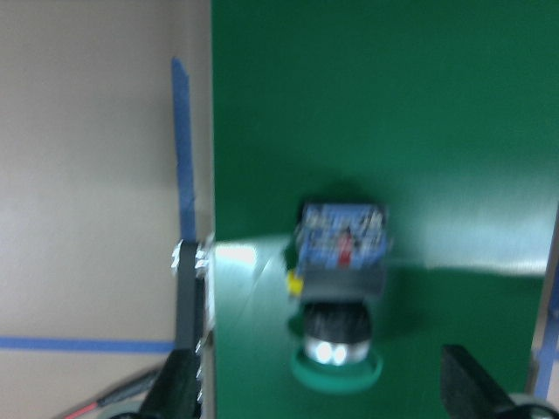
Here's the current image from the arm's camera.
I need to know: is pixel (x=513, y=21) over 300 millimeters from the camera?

no

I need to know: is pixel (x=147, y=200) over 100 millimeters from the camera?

yes

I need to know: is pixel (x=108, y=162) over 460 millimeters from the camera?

no

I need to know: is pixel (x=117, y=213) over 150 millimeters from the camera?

yes

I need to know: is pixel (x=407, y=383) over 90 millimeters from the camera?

yes

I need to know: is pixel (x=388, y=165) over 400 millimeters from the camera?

no

